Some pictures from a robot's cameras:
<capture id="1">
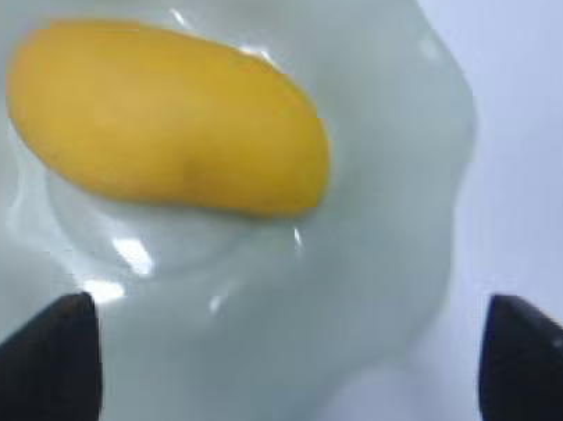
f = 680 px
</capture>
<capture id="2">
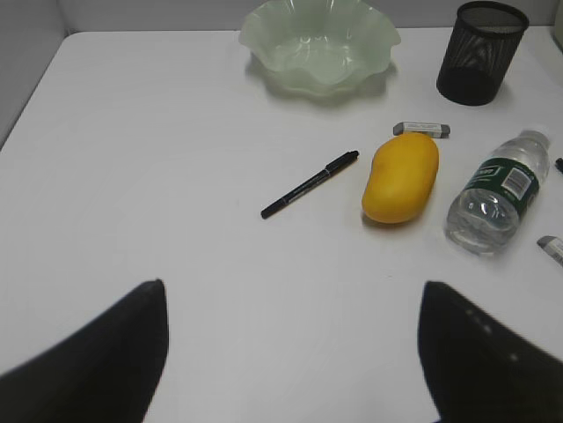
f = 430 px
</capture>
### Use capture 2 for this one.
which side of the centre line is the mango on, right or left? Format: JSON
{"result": "right"}

